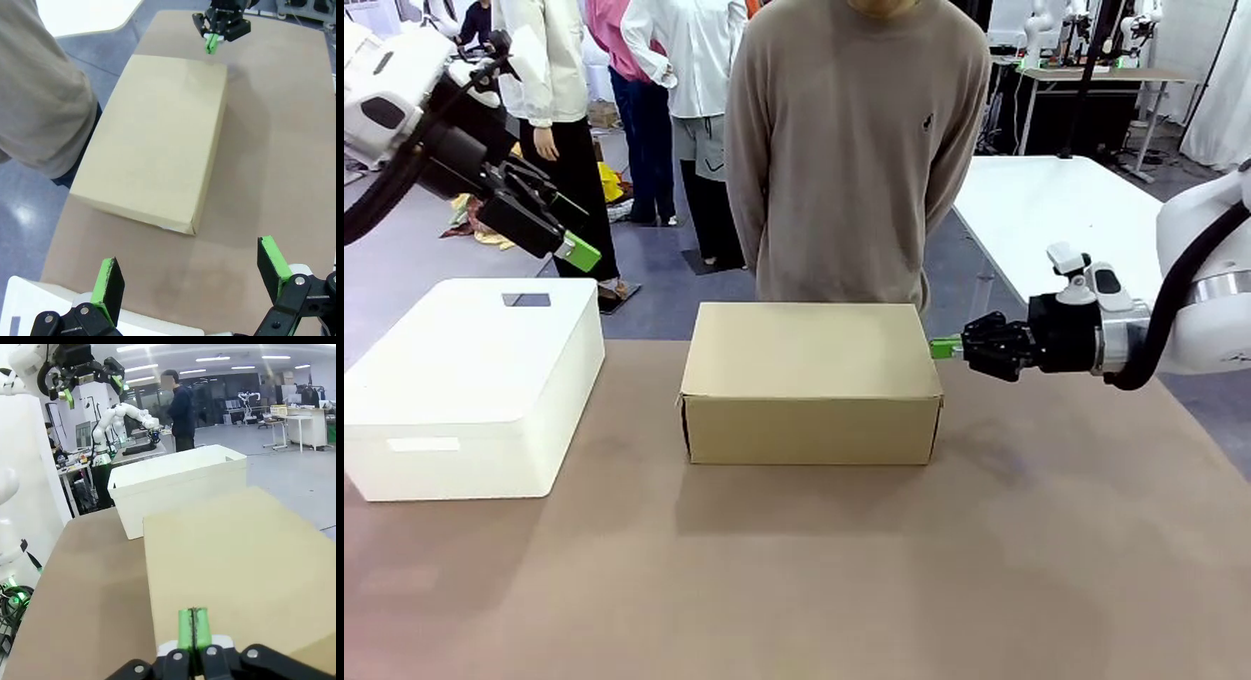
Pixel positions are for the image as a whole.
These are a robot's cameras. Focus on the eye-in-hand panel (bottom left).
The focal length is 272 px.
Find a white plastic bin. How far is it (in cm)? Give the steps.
Position in the image: (179, 484)
Edges: (117, 506), (246, 457)
Apparent size = √((246 - 117)² + (506 - 457)²) = 138 px
Real size ≈ 33.4 cm
Distance = focal length × real size / apparent size = 272 × 33.4 / 138 = 65.8 cm
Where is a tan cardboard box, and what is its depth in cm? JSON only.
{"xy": [253, 566], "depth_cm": 29.7}
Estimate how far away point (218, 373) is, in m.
5.463
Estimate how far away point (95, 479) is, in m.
3.271
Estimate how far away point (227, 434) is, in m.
5.848
